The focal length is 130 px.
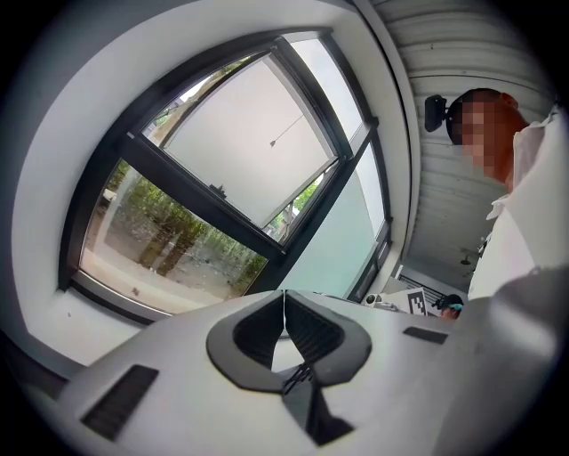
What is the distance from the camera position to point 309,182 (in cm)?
90.2

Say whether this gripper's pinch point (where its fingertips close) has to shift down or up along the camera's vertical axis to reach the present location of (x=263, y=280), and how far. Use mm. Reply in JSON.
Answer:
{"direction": "down", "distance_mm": 248}

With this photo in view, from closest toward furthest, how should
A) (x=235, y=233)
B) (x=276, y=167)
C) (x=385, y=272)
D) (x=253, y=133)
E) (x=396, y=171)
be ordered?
(x=235, y=233)
(x=253, y=133)
(x=276, y=167)
(x=396, y=171)
(x=385, y=272)

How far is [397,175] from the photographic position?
129.4 centimetres

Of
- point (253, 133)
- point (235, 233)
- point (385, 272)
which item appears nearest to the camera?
point (235, 233)

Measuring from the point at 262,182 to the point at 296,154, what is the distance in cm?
28.5

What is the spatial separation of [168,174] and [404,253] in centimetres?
413.2

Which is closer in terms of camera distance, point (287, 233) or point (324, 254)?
point (287, 233)

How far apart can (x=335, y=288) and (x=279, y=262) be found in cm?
122.1

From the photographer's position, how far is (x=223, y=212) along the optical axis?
49.1 centimetres

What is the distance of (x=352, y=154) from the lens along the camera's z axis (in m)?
0.81

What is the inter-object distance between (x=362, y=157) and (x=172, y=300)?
6.284 feet

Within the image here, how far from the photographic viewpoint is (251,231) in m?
0.59

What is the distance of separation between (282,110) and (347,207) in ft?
3.02

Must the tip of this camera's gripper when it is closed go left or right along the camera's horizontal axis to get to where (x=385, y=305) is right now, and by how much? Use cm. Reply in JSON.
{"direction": "right", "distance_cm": 14.9}

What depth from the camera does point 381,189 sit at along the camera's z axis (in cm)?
158.1

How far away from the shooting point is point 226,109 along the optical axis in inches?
21.21

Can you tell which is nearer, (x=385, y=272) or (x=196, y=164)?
(x=196, y=164)

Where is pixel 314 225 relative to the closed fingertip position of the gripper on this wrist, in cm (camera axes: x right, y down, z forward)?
(17.2, -6.1, 64.5)

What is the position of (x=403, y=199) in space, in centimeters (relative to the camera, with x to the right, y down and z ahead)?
(169.9, -39.6, 150.9)

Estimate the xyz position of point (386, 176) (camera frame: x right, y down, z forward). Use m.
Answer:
(1.347, -0.655, 1.442)

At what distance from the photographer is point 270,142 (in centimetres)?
71.6

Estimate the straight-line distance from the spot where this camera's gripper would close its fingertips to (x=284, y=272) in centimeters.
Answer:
64.5

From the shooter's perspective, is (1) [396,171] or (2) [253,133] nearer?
(2) [253,133]

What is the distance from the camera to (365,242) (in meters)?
1.69

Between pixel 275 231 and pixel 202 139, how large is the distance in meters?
0.71

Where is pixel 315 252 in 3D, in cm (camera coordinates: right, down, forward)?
(26.2, 20.6, 106.3)
